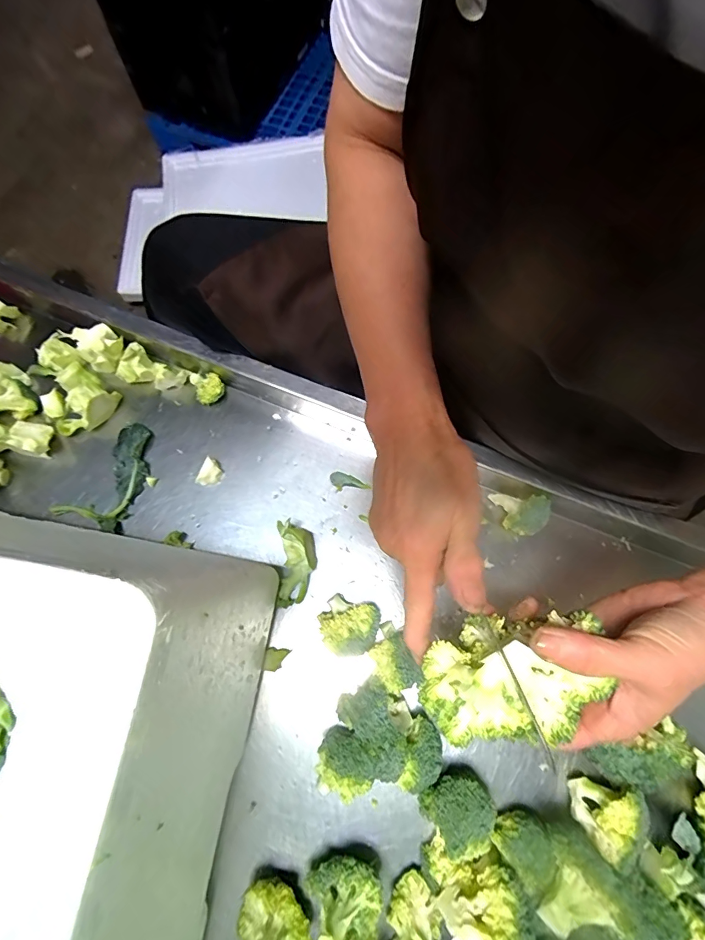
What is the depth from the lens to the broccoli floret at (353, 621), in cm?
38.0
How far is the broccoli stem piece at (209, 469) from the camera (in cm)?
43.7
